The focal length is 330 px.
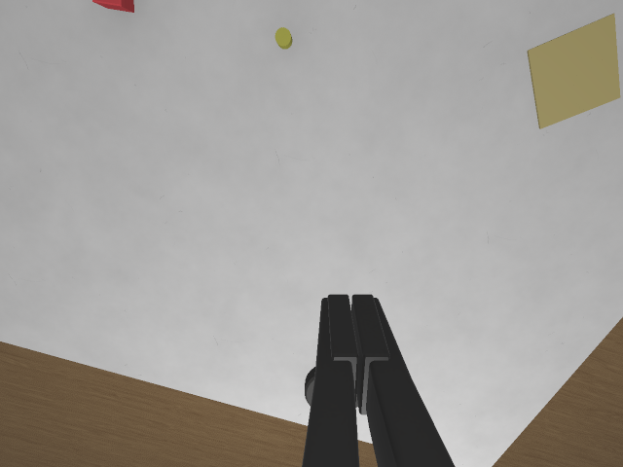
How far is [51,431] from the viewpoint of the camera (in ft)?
5.226

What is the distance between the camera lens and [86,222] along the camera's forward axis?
1.353ft

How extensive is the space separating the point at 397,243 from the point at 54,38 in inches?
17.16

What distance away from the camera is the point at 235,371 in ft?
1.639

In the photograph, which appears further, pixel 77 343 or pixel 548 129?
pixel 77 343

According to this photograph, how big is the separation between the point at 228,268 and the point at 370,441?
0.386 m

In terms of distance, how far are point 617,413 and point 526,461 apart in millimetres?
476

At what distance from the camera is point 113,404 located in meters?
1.525

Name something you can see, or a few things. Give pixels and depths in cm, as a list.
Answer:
- cap (283,38): 31.8 cm
- tile (575,72): 34.6 cm

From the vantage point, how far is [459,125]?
36.8 cm

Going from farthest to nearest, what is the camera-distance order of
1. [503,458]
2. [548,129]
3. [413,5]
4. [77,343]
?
1. [503,458]
2. [77,343]
3. [548,129]
4. [413,5]

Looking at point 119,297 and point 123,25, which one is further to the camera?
point 119,297

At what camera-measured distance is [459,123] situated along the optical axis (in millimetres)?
367

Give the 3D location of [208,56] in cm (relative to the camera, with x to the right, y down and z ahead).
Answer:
(-10.7, -18.3, 34.4)

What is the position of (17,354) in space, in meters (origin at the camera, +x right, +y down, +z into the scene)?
(-1.263, 0.520, 1.421)

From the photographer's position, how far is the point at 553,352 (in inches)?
19.05

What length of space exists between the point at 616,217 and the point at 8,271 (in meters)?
0.780

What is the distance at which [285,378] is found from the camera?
50.5 centimetres
